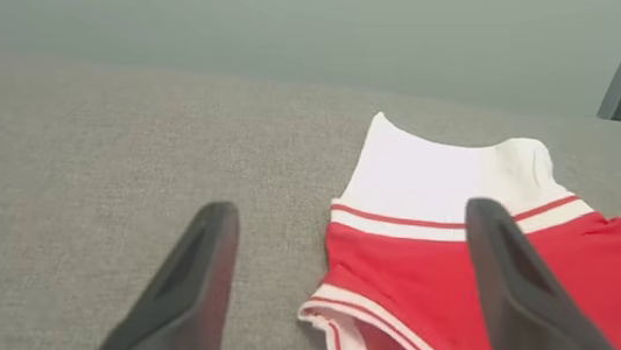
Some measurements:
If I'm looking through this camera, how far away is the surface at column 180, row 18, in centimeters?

Roughly 72.8 cm.

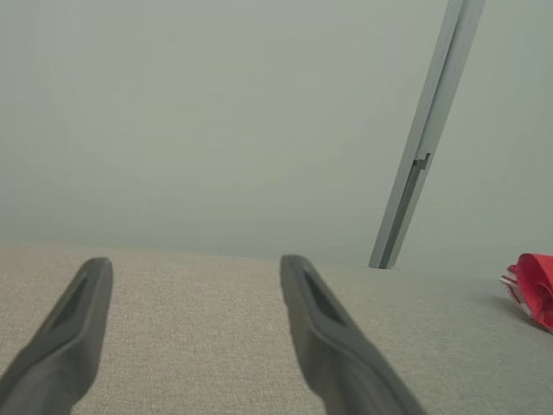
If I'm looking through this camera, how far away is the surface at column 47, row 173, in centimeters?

Roughly 73.1 cm.

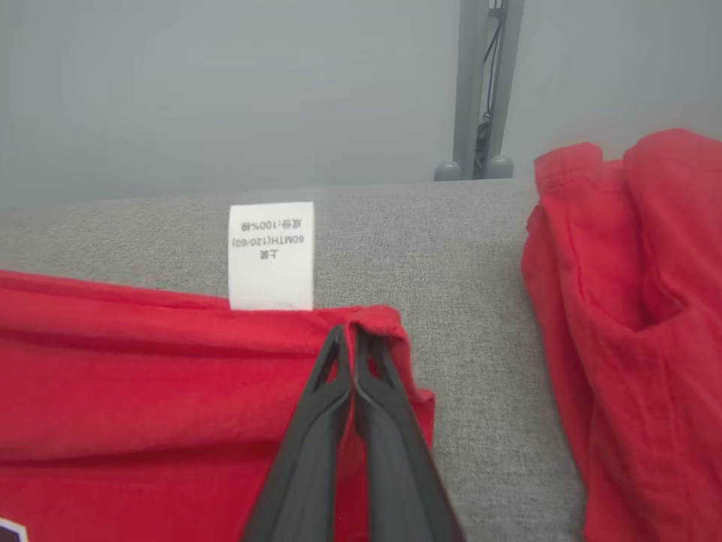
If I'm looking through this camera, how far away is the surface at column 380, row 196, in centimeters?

Roughly 29.7 cm.

